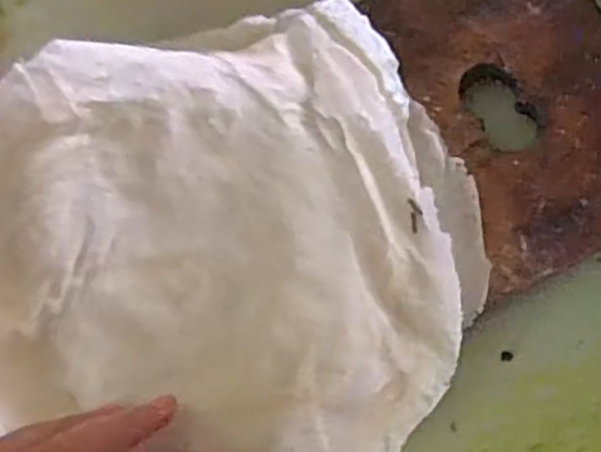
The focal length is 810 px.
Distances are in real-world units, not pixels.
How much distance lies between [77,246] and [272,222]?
7.4cm

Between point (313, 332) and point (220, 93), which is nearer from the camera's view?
point (313, 332)

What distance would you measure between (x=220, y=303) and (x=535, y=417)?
0.417 feet

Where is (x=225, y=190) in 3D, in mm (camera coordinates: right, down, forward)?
(-28, -14, 333)

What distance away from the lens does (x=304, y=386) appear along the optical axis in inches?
11.78

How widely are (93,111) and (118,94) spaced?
12 millimetres

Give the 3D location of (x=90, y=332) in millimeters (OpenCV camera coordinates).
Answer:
(-76, 40, 321)

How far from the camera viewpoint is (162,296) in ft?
1.056

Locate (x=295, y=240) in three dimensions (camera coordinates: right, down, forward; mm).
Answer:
(-1, 6, 318)

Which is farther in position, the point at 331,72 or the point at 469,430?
the point at 331,72

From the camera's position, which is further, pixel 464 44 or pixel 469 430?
pixel 464 44

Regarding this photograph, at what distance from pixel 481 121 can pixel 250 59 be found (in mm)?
95

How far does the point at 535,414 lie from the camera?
29.2cm

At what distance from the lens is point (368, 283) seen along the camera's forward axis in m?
0.302

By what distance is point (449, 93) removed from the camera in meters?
0.323

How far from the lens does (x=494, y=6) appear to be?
0.336 metres

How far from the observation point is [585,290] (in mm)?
302

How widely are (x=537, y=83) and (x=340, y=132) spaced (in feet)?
0.269

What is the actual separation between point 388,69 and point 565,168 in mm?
78

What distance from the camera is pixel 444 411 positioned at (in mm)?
300

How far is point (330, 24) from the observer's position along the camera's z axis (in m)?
0.328
